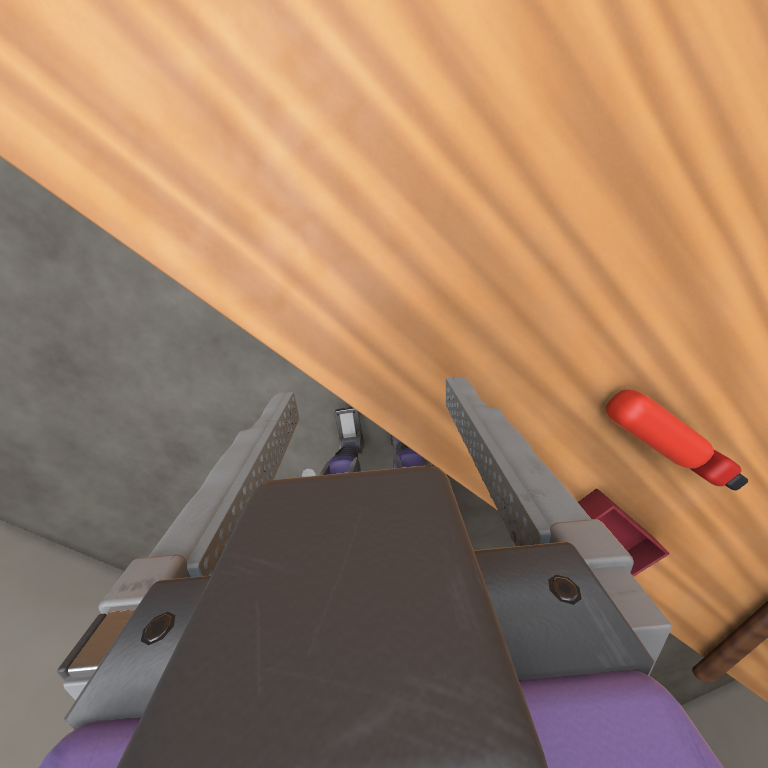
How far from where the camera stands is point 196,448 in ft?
3.82

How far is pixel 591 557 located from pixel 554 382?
0.21 meters

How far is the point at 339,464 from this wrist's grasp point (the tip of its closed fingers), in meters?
0.72

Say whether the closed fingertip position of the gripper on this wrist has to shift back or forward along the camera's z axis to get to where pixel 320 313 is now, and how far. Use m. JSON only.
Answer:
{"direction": "forward", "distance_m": 0.053}

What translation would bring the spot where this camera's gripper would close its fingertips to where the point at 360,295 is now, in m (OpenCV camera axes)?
(-0.010, -0.070, 0.049)

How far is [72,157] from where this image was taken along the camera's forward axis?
7.11 inches

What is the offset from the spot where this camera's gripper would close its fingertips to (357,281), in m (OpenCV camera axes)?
(-0.011, -0.079, 0.046)

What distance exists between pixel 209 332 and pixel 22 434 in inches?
32.54

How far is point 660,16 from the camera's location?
16.7cm

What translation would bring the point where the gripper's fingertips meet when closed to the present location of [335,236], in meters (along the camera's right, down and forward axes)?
(-0.025, -0.105, 0.034)

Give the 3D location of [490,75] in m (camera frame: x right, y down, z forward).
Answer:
(0.060, -0.174, 0.174)

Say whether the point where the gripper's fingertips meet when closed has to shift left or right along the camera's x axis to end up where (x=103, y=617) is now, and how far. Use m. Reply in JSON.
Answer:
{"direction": "left", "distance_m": 0.049}

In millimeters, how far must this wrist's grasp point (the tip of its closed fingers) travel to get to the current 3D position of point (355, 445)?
907

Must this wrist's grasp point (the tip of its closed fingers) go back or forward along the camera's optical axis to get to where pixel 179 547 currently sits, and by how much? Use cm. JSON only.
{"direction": "back", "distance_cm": 9.1}

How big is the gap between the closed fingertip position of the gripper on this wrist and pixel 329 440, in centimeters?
104.8

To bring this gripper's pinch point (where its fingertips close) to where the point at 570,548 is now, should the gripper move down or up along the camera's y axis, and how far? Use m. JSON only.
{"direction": "down", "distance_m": 0.023}

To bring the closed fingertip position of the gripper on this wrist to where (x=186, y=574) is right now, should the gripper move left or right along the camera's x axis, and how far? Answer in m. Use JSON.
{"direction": "left", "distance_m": 0.040}

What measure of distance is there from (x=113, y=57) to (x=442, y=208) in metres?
0.20

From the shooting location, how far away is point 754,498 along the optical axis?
0.31 meters

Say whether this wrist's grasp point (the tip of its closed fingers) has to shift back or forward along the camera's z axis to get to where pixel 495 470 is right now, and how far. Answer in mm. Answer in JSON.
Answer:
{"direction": "back", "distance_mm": 68}
